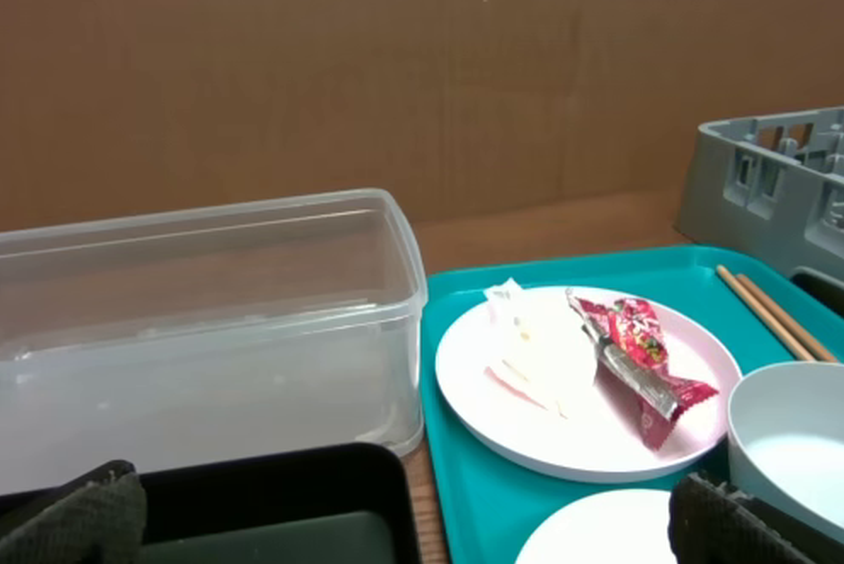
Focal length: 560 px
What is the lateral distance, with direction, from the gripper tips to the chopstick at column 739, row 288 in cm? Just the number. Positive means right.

+26.7

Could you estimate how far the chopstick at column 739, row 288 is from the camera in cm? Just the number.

44.5

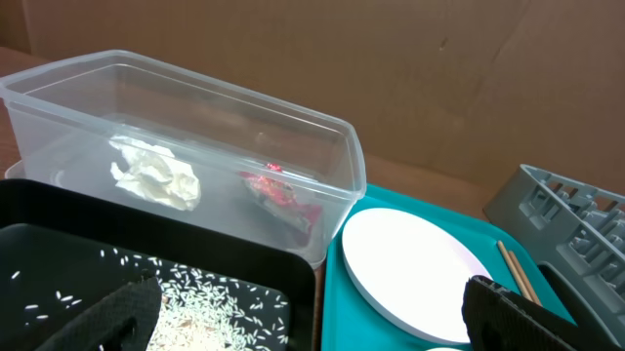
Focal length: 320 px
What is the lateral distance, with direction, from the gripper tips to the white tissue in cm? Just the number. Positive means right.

-13.3

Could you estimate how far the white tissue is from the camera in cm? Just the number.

27.5

